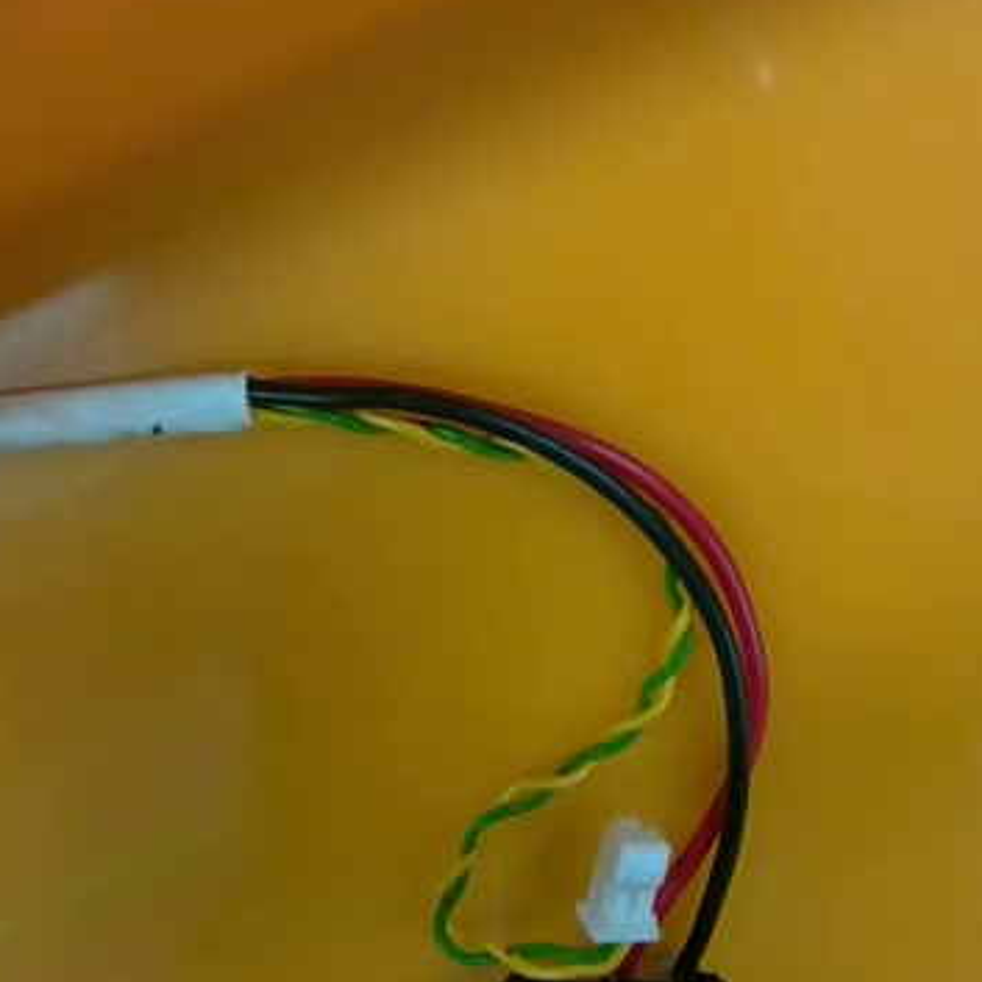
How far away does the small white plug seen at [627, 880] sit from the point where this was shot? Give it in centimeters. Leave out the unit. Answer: 9
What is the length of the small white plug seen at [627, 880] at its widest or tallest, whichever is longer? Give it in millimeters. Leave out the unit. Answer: 10
